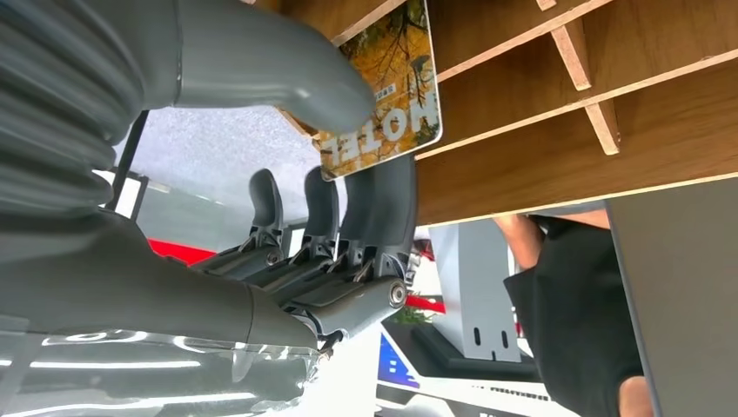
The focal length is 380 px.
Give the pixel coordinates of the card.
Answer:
(392, 82)

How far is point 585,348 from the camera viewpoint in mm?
637
